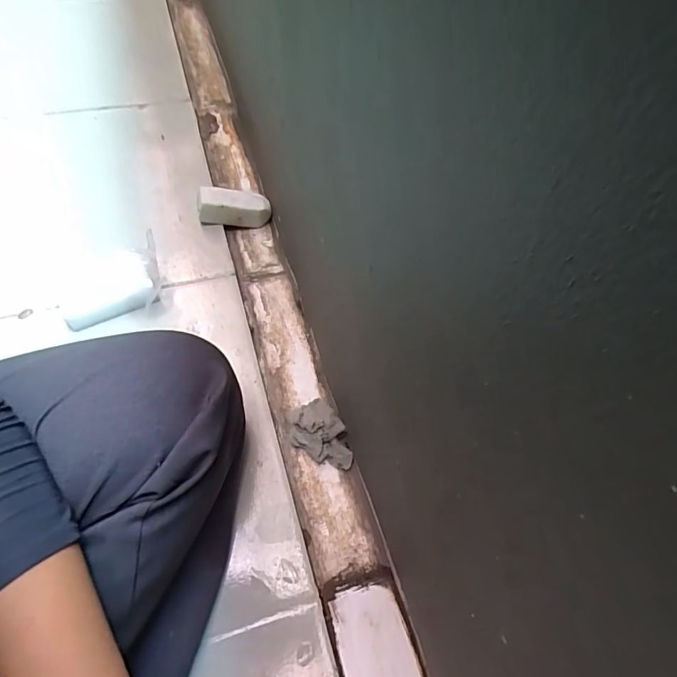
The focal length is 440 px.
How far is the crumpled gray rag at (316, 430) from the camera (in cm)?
47.8
